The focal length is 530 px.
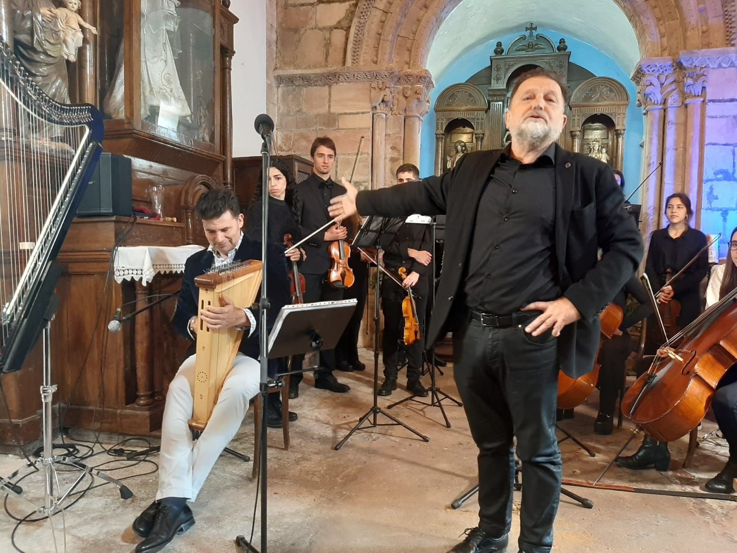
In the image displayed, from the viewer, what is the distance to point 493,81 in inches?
387

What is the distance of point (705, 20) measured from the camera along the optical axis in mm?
5500

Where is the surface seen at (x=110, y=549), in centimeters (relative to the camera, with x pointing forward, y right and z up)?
(210, -103, -108)

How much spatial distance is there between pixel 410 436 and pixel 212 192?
1.95 m

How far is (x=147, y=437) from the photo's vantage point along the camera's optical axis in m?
3.23

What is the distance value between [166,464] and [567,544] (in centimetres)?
172

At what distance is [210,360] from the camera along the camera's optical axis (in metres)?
2.35

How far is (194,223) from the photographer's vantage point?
174 inches

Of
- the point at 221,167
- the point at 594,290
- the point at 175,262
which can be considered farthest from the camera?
the point at 221,167

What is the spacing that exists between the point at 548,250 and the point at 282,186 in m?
2.58

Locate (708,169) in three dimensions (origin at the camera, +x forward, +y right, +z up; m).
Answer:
(5.52, 3.55, 1.12)

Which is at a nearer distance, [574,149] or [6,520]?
[6,520]

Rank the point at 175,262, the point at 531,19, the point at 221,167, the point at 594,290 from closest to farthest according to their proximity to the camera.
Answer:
the point at 594,290
the point at 175,262
the point at 221,167
the point at 531,19

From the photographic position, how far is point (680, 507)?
8.40 feet

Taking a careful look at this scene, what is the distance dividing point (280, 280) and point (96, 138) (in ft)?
3.51

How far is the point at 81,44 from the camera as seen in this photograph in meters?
3.63

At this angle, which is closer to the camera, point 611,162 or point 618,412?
point 618,412

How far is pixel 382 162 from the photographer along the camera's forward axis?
20.7 ft

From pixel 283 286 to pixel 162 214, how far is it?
1.93 m

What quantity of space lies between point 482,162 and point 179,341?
8.15 ft

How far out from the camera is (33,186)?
2.55 meters

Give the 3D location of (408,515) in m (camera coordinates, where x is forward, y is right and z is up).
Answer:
(2.41, 0.18, -1.09)
